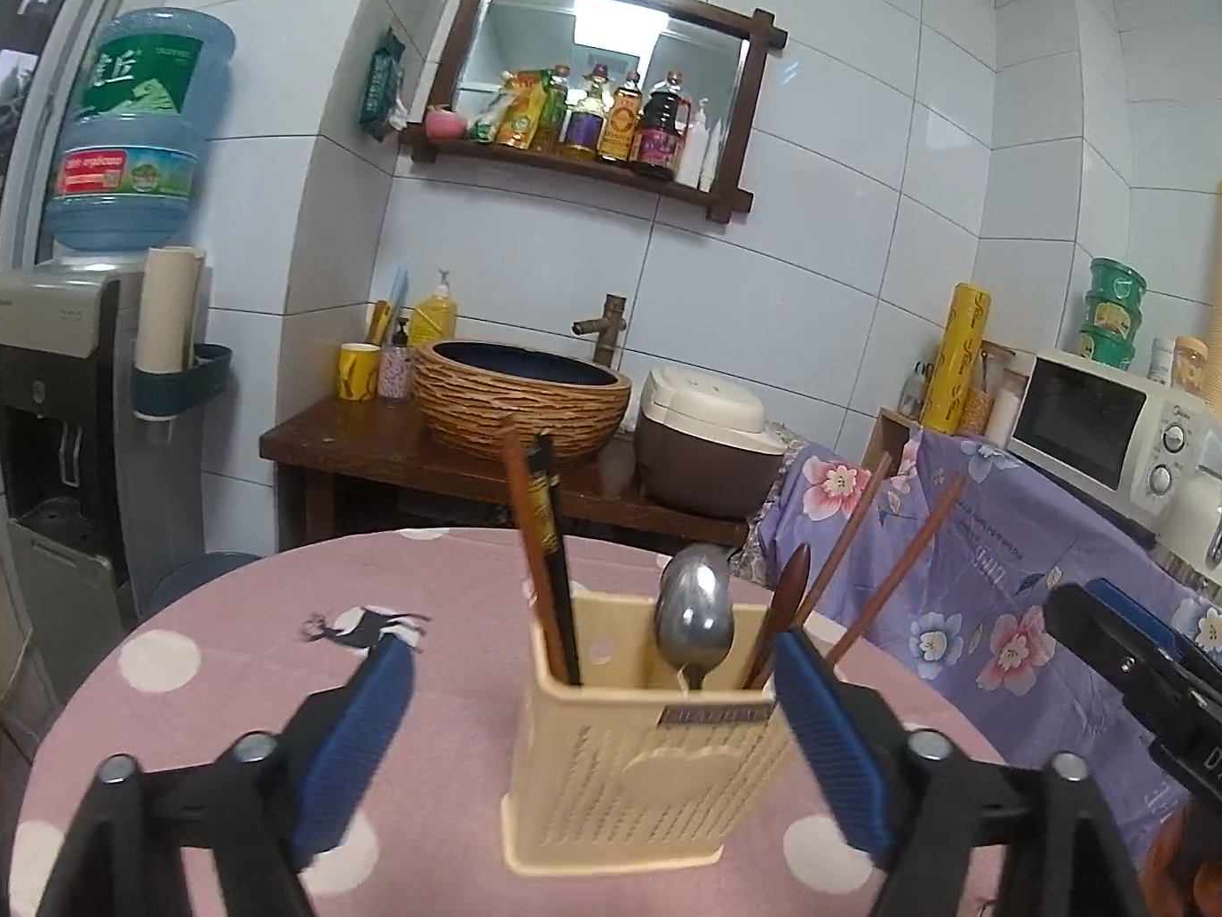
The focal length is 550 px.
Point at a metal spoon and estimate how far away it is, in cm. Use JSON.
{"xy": [694, 614], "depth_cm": 24.3}
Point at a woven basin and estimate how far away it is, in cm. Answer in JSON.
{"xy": [521, 410], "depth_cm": 80.0}
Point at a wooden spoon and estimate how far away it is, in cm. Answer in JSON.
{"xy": [783, 605], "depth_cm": 27.0}
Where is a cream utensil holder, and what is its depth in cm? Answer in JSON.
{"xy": [646, 774], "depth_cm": 21.9}
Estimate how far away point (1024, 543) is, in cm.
74.5
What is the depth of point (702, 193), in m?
1.014
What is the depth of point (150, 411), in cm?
56.2
